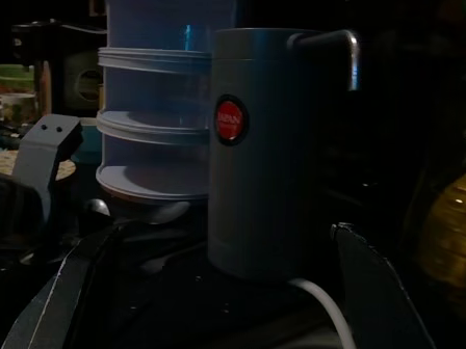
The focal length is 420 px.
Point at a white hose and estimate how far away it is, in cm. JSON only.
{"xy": [310, 287], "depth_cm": 40.7}
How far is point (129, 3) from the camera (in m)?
0.53
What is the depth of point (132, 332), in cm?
33.7
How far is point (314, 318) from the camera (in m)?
0.40
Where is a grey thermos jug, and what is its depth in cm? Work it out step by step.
Pixel: (273, 74)
Edges: (278, 280), (286, 29)
Apparent size = √((286 - 278)² + (280 - 29)²) = 251 px
True size ≈ 23.2 cm
Depth = focal length · true size / apparent size = 420 · 23.2 / 251 = 38.8 cm
